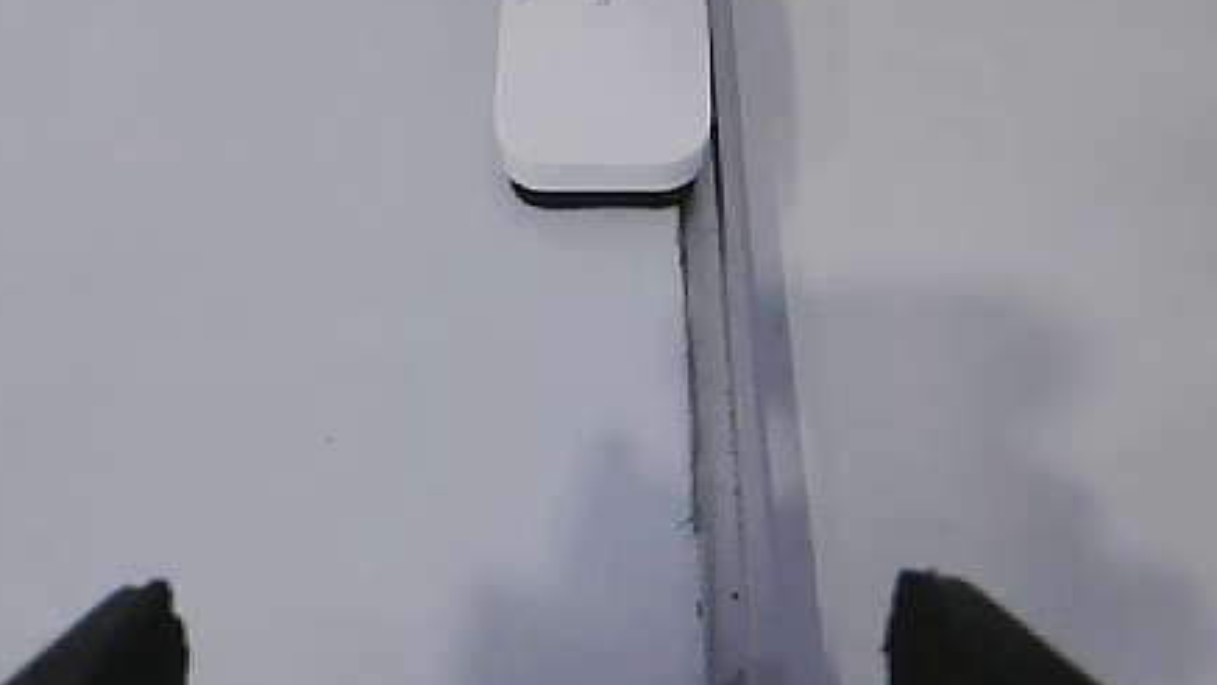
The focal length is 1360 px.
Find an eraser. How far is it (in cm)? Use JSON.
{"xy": [602, 26], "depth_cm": 40.2}
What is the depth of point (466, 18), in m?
0.452
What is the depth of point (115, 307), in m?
0.383
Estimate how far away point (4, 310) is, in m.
0.384
